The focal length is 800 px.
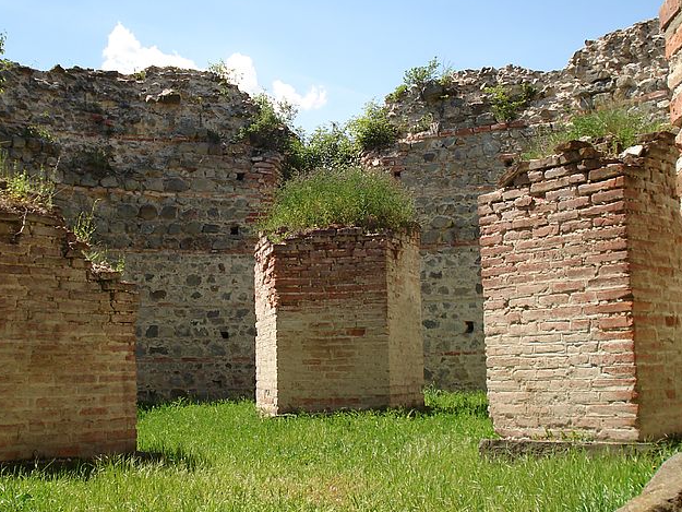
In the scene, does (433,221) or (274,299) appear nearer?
(274,299)

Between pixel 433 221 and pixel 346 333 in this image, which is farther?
pixel 433 221

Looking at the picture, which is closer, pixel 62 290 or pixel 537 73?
pixel 62 290

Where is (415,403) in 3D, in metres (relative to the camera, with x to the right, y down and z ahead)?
(1.09, 2.16, 11.90)

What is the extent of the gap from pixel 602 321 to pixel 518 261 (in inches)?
37.9

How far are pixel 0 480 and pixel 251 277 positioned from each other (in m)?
9.48

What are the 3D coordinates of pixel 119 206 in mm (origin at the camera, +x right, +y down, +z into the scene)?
(-4270, -948, 15466)

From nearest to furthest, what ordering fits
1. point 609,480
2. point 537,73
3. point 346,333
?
point 609,480, point 346,333, point 537,73

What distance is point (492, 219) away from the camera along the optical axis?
742 centimetres

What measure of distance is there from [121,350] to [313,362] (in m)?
3.82

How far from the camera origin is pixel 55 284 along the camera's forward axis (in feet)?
24.0

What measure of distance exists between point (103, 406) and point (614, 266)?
4.72 meters

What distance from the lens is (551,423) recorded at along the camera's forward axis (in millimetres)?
6820

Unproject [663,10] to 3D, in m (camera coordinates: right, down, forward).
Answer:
(1.21, -0.92, 2.97)

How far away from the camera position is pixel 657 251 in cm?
676

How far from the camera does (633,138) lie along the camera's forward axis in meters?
7.06

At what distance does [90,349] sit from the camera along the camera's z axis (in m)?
7.50

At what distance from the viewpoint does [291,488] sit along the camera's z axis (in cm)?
642

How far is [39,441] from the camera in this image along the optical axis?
7023mm

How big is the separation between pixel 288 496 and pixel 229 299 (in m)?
9.55

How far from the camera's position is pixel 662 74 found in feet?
45.9

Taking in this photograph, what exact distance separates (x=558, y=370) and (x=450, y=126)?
10091 mm

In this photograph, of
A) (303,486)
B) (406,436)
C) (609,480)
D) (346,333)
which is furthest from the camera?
(346,333)
